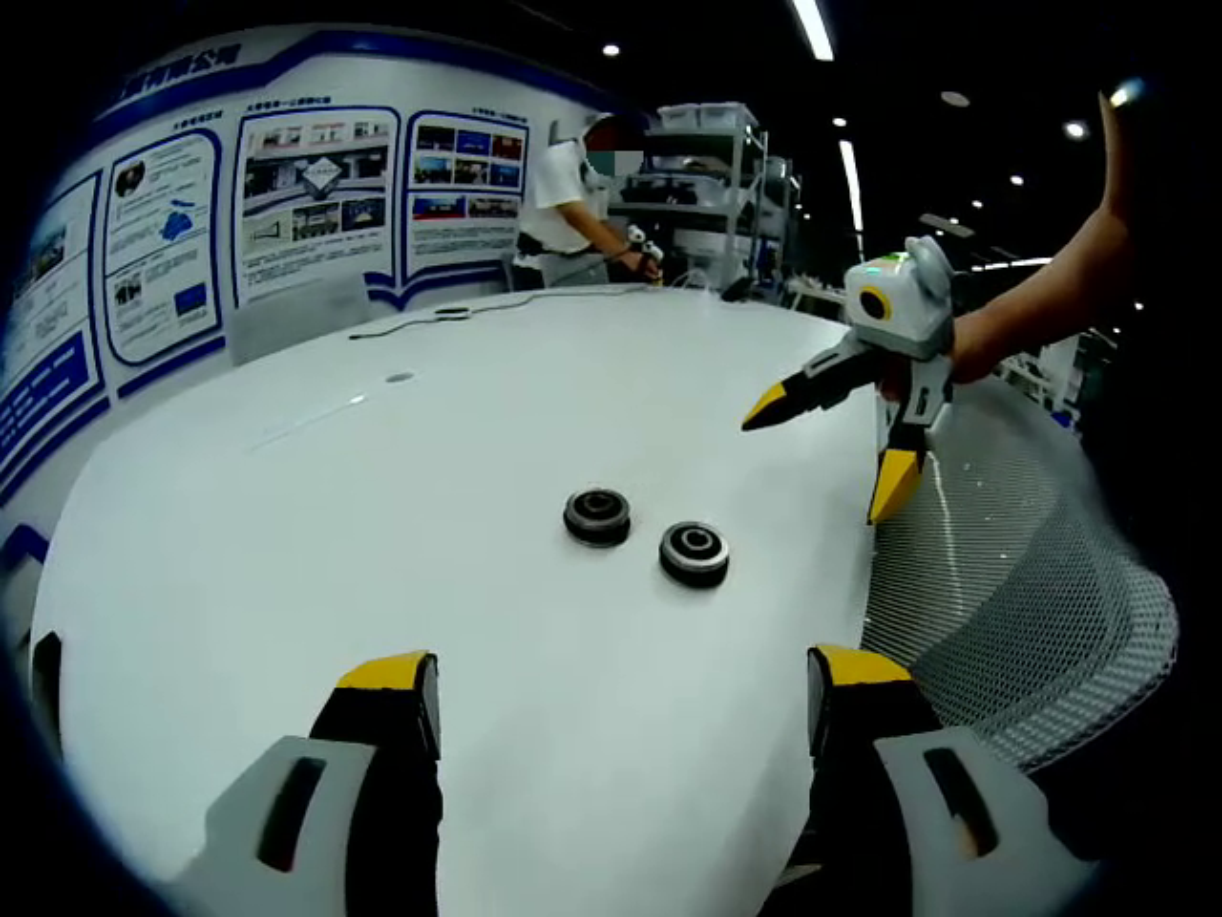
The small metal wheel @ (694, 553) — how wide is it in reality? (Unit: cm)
It measures about 4.1 cm.

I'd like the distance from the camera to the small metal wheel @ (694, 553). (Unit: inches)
Its depth is about 9.0 in.

